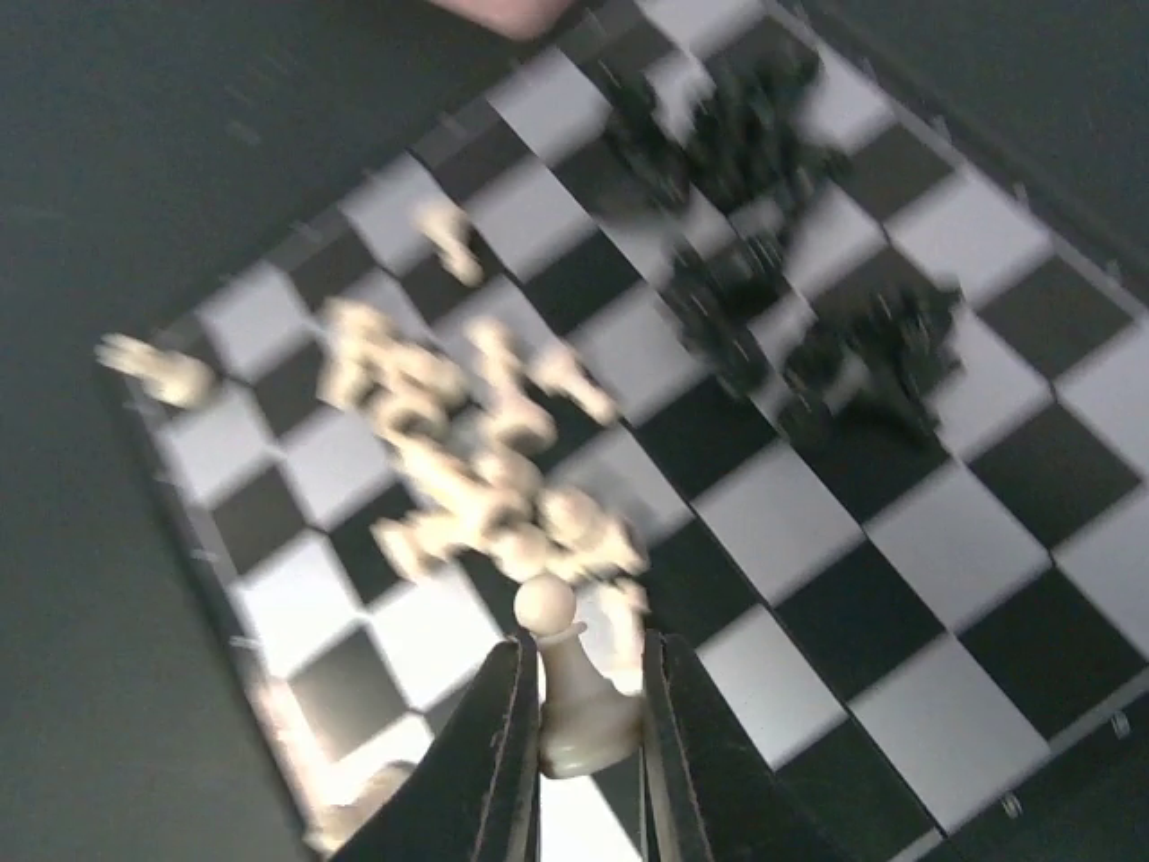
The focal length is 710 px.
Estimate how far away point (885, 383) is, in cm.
18.2
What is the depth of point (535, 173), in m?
0.237
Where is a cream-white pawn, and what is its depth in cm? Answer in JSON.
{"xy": [593, 726], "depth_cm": 8.4}
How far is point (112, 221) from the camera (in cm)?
29.4
